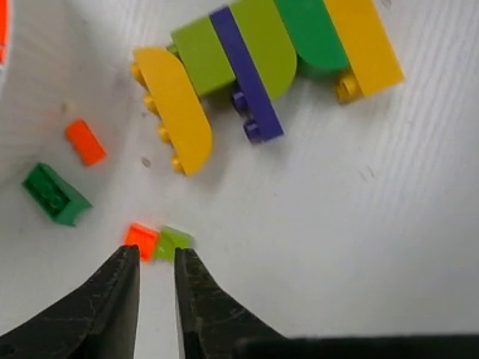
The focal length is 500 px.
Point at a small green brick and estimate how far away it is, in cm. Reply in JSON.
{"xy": [52, 193], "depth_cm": 25.3}
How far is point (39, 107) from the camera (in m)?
0.21
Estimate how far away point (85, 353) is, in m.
0.07
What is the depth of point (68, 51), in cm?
25.4
